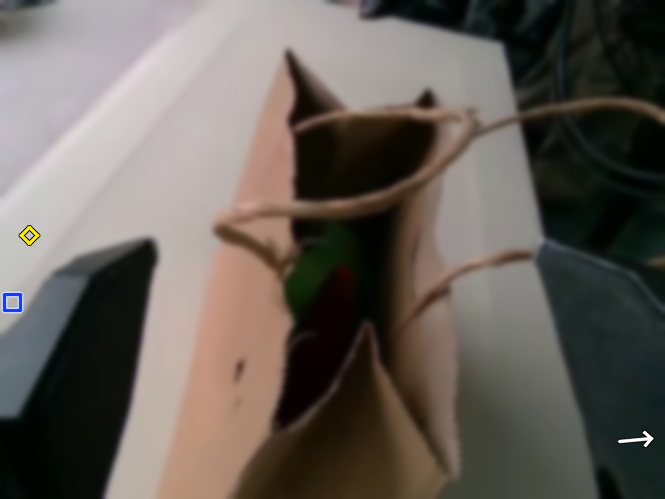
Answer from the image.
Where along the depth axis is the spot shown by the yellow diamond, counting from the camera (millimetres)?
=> 334 millimetres
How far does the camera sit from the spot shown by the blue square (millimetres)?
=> 297 millimetres
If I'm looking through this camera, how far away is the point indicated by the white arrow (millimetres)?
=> 74 millimetres
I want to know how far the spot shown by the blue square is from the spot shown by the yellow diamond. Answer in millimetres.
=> 54 millimetres
